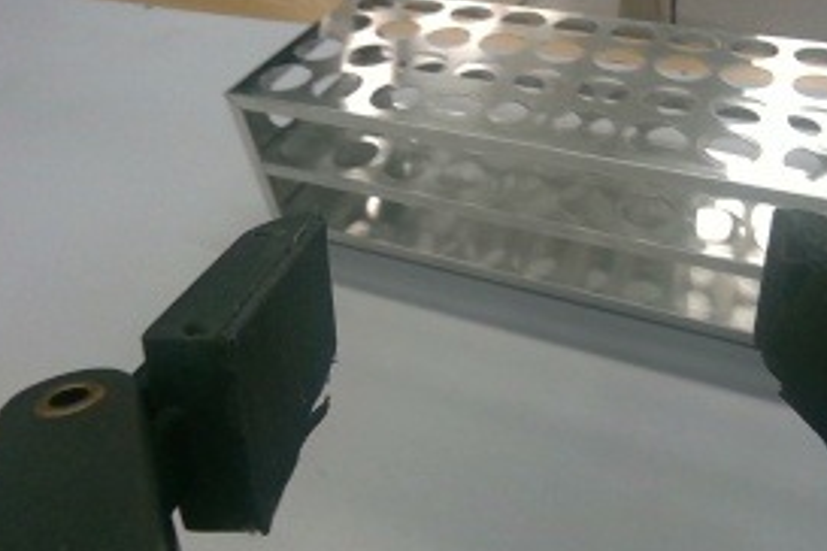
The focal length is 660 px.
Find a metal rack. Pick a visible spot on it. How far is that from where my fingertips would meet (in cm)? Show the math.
Where the fingertips would meet: pixel (551, 299), depth: about 11.2 cm
Metal rack: pixel (558, 152), depth: about 20.7 cm
Forward = object depth - fingertip depth = 20.7 - 11.2 = 9.5 cm
Right of the fingertips: about 1.0 cm
Down from the fingertips: about -4.0 cm
Straight-line distance = sqrt(forward^2 + right^2 + down^2) = sqrt(9.5^2 + 1.0^2 + (-4.0)^2) = 10.4 cm
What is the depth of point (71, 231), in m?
0.30
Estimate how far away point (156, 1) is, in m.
0.56
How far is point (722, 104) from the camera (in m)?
0.22
